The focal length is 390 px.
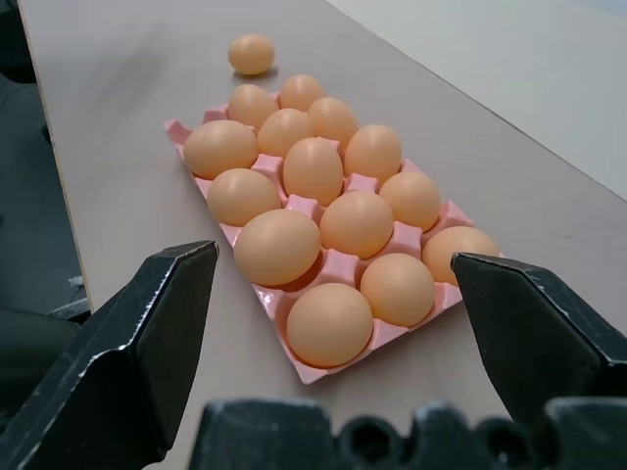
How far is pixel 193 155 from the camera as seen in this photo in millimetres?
259

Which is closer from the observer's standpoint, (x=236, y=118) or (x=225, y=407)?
(x=225, y=407)

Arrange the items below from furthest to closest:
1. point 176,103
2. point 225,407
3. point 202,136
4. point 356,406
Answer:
point 176,103
point 202,136
point 356,406
point 225,407

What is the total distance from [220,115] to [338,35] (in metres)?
0.266

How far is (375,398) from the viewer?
0.644 ft

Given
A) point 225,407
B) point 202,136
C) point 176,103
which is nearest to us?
point 225,407

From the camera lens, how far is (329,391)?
0.199 meters

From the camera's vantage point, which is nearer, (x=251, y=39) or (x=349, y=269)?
(x=349, y=269)

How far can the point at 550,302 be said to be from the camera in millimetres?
67

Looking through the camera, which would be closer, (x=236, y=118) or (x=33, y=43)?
(x=236, y=118)

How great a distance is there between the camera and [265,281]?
201 millimetres

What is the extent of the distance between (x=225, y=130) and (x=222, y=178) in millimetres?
48

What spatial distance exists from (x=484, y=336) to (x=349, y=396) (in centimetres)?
12.7

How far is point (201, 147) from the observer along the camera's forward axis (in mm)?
257

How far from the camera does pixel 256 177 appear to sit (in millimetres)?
235

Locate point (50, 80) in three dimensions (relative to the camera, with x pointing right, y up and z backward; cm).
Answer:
(-27.0, 16.0, -39.8)

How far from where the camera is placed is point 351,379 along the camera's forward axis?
0.203 metres

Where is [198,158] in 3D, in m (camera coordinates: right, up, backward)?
(-0.074, 0.050, -0.258)

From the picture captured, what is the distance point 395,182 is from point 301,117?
89 mm

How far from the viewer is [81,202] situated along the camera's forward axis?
0.934 feet

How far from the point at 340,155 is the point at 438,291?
0.122 m

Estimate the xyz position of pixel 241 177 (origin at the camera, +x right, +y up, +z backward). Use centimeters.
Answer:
(-4.0, 3.3, -23.1)

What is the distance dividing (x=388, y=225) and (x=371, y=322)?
0.206 ft
